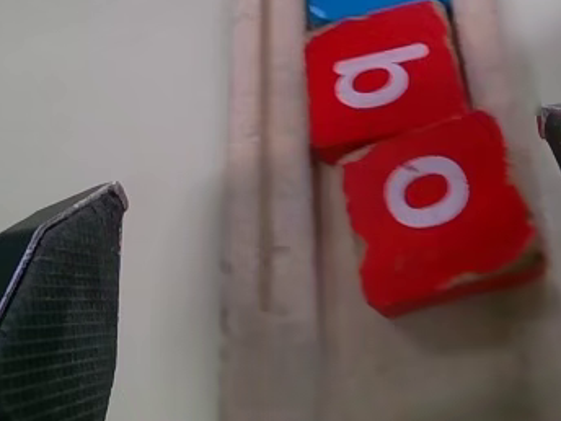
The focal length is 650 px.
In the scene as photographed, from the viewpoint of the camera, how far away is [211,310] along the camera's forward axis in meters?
0.12

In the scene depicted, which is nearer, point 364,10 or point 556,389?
point 556,389

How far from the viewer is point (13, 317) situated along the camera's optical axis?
6.8 centimetres

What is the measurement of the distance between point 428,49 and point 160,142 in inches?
2.42

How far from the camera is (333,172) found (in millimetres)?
131

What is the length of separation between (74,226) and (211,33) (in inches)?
3.31

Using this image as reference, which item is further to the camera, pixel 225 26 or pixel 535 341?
pixel 225 26

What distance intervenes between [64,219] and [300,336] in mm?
52

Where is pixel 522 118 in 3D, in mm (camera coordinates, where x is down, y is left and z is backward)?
(-19, -49, -128)

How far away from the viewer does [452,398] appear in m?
0.11

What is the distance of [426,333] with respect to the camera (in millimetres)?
115

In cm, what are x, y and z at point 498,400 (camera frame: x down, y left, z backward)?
(3.1, -3.6, -10.9)

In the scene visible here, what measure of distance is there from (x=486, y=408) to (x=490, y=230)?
2.9 cm

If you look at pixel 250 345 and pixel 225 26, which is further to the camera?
pixel 225 26

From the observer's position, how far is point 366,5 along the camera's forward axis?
13.8cm

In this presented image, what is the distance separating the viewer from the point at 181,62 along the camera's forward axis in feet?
0.50

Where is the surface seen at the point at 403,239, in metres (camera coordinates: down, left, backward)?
(0.005, -0.021, -0.112)

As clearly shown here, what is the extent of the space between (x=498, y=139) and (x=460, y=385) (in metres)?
0.04

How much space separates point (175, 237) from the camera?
5.21 inches

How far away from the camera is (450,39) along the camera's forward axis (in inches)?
5.03

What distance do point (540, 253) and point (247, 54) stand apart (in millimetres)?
77
